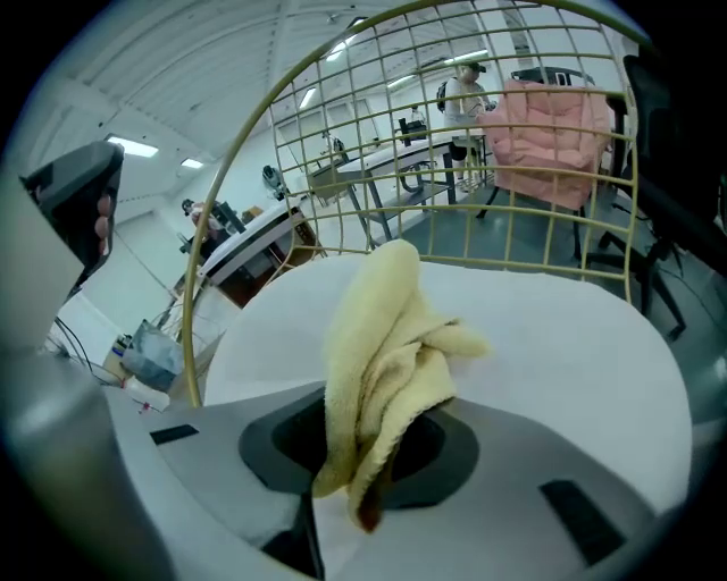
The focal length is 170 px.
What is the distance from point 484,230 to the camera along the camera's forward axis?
87.2 cm

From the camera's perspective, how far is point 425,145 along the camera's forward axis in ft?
2.647

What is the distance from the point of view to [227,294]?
756 millimetres

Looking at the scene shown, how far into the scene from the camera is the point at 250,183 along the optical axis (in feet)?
13.137

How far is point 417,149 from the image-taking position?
79.9 centimetres

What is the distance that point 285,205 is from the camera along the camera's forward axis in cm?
70.1

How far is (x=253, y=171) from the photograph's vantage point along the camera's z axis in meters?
3.882

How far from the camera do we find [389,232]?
3.409ft

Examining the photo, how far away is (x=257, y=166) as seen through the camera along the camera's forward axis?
383.6 centimetres

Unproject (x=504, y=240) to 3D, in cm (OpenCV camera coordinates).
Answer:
(78.0, -29.6, 77.2)
